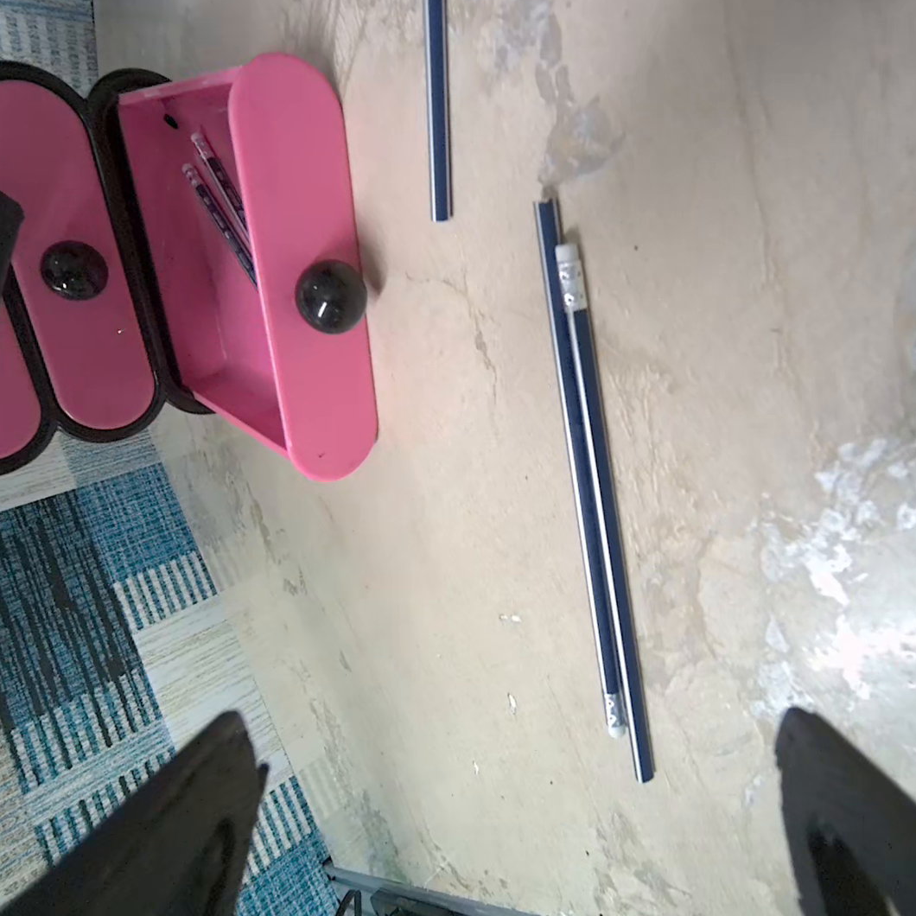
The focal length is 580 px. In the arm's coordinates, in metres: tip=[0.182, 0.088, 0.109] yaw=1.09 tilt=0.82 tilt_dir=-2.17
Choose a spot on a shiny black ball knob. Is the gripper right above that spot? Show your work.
Shiny black ball knob: at (332, 293)
Going straight down, the gripper lands at: (787, 521)
Gap right in the picture ~ -0.189 m
Gap up in the picture ~ 0.037 m
Picture right, in the arm's axes = (cos(yaw), sin(yaw)) = (cos(1.09), sin(1.09)) = (0.462, 0.887)
Picture up, in the arm's axes = (-sin(yaw), cos(yaw)) = (-0.887, 0.462)
Move = gap right * picture right + gap up * picture up = -0.189 * (0.462, 0.887) + 0.037 * (-0.887, 0.462) = (-0.120, -0.151) m
New position = tip + move = (0.182, 0.088) + (-0.120, -0.151) = (0.062, -0.063) m
Distance to move = sqrt((-0.120)**2 + (-0.151)**2) = 0.193 m
Lined up (within 0.02 m)? 0.193 >= 0.02, so no
